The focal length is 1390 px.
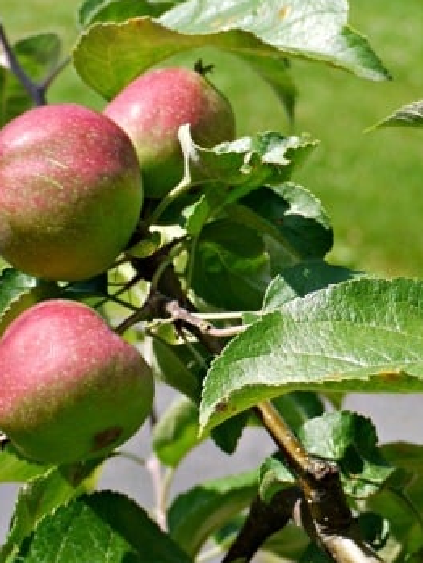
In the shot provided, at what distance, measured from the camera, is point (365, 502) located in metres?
0.69

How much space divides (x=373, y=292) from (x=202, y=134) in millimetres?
164

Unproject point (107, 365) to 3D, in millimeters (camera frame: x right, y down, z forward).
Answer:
(-38, 31, 511)

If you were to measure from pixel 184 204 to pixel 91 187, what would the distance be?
60 mm

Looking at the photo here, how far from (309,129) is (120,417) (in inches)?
185

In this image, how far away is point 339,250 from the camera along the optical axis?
4002mm

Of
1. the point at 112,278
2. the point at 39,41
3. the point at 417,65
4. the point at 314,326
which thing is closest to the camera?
the point at 314,326

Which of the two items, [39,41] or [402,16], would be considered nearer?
[39,41]

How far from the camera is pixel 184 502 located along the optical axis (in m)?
0.80

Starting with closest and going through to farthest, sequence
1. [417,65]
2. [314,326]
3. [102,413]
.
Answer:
[314,326]
[102,413]
[417,65]

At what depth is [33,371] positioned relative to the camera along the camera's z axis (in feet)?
1.67

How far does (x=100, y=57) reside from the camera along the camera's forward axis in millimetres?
609

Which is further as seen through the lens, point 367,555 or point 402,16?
point 402,16

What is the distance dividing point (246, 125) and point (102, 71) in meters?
4.50

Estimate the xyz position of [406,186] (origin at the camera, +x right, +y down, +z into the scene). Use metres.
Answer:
(0.64, -0.31, 4.59)

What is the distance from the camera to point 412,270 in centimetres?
393

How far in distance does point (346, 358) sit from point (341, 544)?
0.10 m

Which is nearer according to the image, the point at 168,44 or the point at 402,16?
the point at 168,44

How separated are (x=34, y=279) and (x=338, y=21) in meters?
0.16

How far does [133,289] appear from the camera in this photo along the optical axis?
2.15ft

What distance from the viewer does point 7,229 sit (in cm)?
54

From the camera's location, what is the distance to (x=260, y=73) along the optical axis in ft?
2.23

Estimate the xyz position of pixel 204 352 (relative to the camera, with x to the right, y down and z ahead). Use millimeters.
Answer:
(-3, 29, 564)
